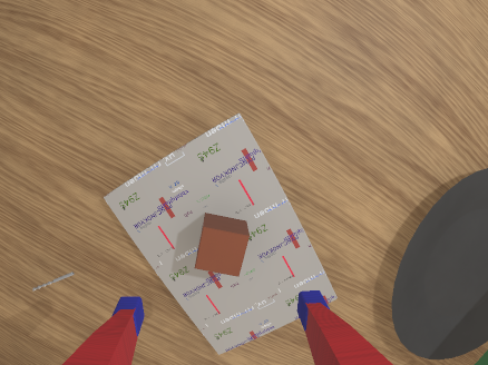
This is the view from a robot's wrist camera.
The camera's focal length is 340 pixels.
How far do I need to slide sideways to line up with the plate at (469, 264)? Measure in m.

right: 0.265

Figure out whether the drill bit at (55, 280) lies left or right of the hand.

left

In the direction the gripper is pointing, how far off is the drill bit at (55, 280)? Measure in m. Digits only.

0.149

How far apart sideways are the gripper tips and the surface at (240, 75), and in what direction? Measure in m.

right: 0.017

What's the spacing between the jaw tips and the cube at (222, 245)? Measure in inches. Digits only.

4.1

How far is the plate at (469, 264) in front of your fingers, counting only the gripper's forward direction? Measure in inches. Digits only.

5.4

